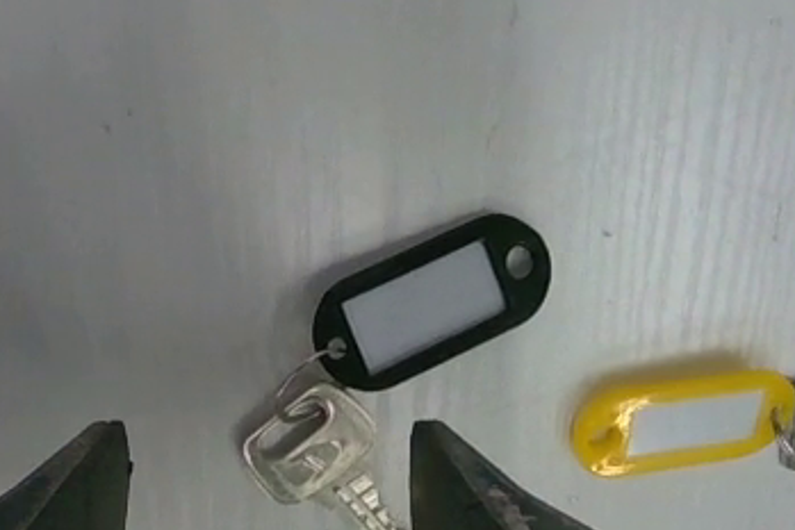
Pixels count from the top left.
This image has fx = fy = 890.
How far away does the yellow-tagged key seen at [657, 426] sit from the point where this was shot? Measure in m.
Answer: 0.185
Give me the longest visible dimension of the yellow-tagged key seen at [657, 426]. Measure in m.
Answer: 0.049
